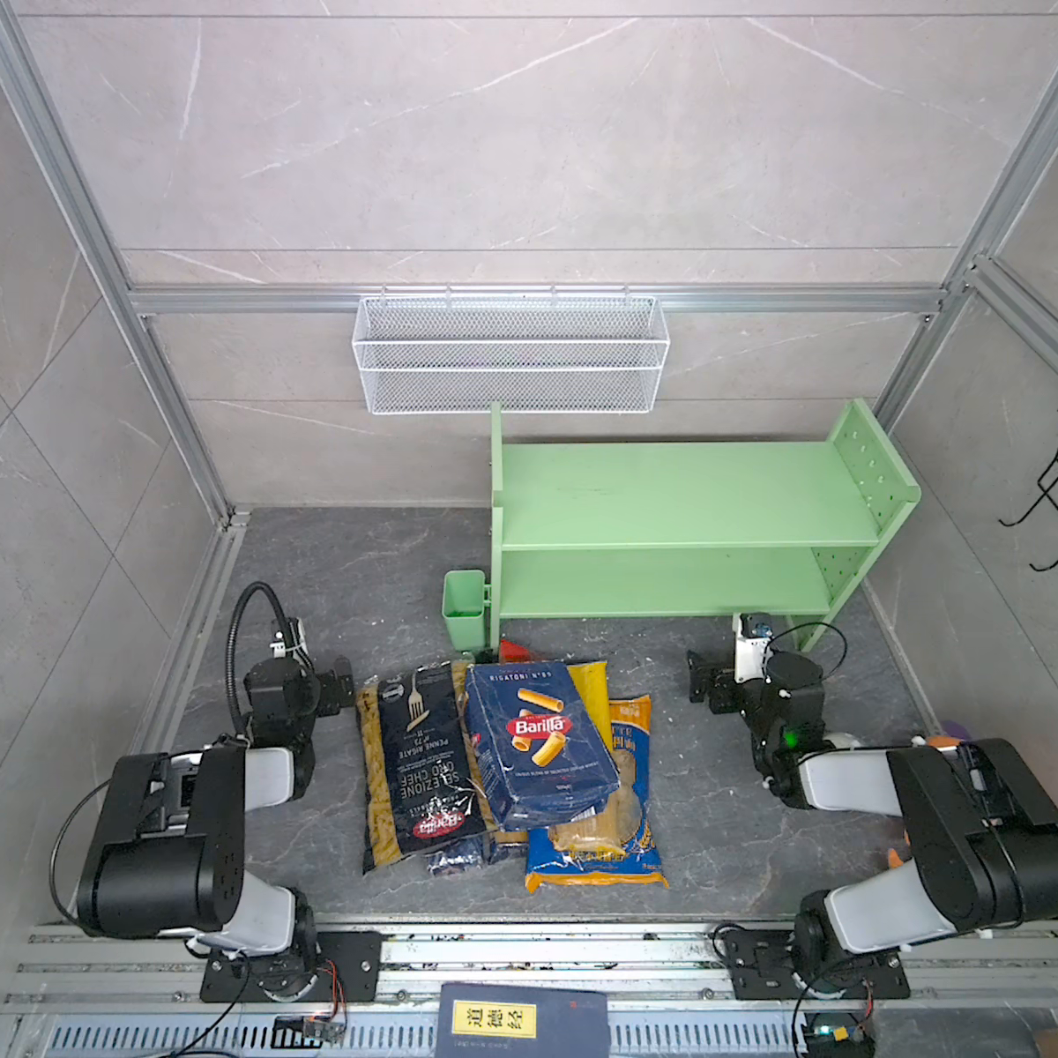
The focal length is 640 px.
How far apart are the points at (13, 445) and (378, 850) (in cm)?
64.5
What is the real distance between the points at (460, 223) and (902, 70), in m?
0.543
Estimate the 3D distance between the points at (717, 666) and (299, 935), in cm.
58.5
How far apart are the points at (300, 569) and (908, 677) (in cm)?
104.3
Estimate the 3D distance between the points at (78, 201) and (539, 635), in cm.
86.6
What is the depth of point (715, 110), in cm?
76.6
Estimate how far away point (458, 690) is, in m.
0.878
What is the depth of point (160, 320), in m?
0.968
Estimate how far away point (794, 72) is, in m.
0.740
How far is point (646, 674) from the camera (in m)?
1.007
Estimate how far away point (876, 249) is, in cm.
89.9
